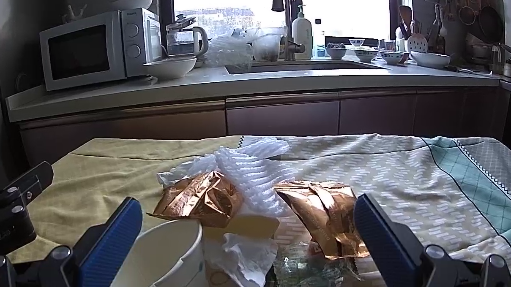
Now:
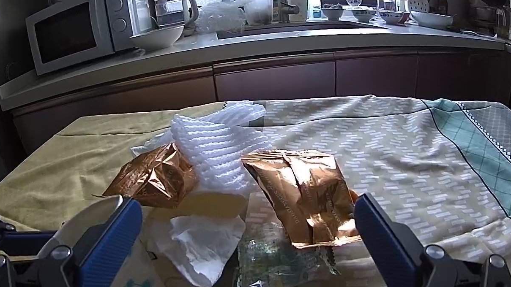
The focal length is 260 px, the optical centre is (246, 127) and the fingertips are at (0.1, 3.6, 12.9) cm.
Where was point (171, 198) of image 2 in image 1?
[226, 218]
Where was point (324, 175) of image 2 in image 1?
[345, 202]
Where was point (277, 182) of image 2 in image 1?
[308, 207]
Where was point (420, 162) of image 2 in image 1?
[421, 193]
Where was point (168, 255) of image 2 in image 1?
[221, 266]
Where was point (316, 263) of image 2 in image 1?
[341, 274]
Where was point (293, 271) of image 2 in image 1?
[323, 280]
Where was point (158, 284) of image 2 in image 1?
out of view
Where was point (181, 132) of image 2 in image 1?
[227, 162]
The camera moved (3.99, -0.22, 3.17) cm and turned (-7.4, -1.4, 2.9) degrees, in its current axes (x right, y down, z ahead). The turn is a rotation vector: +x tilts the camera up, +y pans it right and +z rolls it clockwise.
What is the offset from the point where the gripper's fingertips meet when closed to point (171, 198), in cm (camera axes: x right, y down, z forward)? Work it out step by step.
In image 1: (226, 218)
Lens distortion: small
Corrected for the turn = (226, 218) rotated by (7.4, 1.4, -2.9) degrees = (237, 182)
Parallax in x = 237 - 171 = 66 px
Pixels from centre = 237 - 246 = -9 px
Depth = (focal length · move right - pixels from centre · move ahead) / parallax = (260 · 3.99 - (-9) · 3.17) / 66 = (1037.4 - (-28.53)) / 66 = 1065.93 / 66 = 16.2 cm
Right of the camera ≈ -4.9 cm
Down from the camera ≈ 4.6 cm
From the fingertips = (right, down, depth) - fingertips = (-4.9, 4.6, 16.2) - (0.1, 3.6, 12.9) = (-5.0, 1.0, 3.3) cm
If I closed now, would that point be between the fingertips? no
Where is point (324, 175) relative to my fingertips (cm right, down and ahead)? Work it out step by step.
In image 1: (345, 202)
Lens distortion: too large to triangulate
Depth by eye ≈ 20.2 cm
Right of the camera ≈ 6.3 cm
Down from the camera ≈ 3.9 cm
From the fingertips = (right, down, depth) - fingertips = (6.3, 3.9, 20.2) - (0.1, 3.6, 12.9) = (6.2, 0.3, 7.3) cm
If I closed now, would that point be between the fingertips? no
